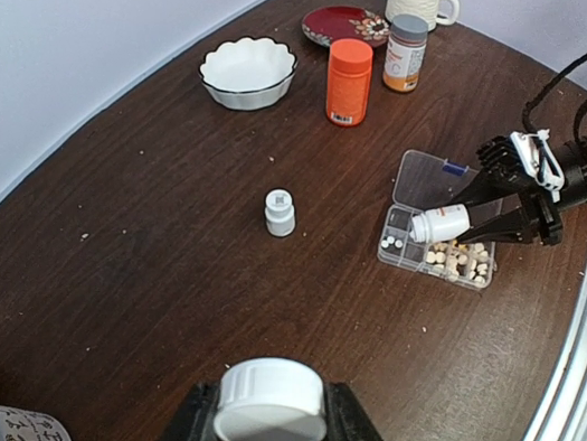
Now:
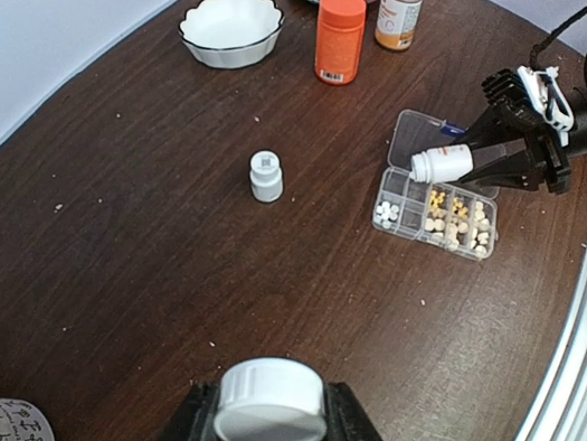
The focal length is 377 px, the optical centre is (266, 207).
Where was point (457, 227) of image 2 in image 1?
[457, 259]
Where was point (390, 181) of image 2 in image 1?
[395, 217]
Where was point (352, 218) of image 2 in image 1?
[359, 252]
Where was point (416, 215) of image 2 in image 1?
[418, 248]
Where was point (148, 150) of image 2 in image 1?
[170, 186]
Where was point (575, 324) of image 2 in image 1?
[572, 348]
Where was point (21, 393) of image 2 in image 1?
[43, 407]
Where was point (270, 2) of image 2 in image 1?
[284, 47]
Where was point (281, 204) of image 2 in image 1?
[293, 238]
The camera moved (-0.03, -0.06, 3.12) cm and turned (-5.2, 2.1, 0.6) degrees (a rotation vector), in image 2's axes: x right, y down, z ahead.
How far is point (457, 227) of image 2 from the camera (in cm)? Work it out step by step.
In image 1: (457, 259)
Lens distortion: too large to triangulate
Depth ≈ 34.5 cm
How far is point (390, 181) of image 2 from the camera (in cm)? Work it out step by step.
In image 1: (395, 217)
Lens distortion: small
Corrected for the turn = (395, 217) rotated by (5.2, -2.1, -0.6) degrees = (380, 182)
Disparity in x = 380 − 390 = -10 px
Pixels from centre = 380 − 266 = 114 px
Depth = (focal length × move right − pixels from centre × move ahead) ÷ disparity = (377 × (-0.03) − 114 × 3.12) ÷ (-10) = (-11.31 − 355.68) ÷ (-10) = -366.99 ÷ (-10) = 36.7 cm
